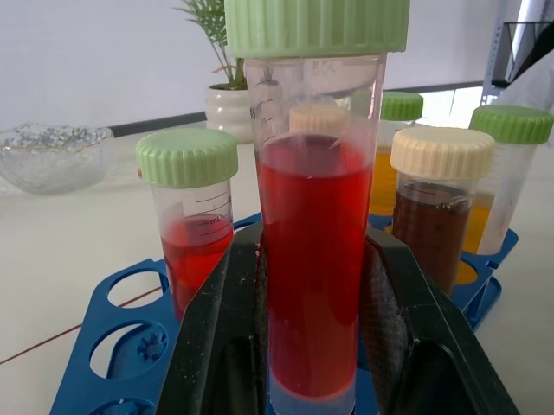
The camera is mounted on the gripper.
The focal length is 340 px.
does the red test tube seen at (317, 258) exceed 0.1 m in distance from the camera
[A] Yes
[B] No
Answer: [B] No
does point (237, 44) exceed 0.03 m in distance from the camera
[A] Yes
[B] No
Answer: [A] Yes
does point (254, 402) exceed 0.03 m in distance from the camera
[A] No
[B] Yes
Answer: [B] Yes
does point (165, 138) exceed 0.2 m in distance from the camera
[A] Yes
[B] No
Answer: [B] No
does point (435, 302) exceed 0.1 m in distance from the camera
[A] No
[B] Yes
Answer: [A] No
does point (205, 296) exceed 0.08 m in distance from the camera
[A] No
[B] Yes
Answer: [A] No
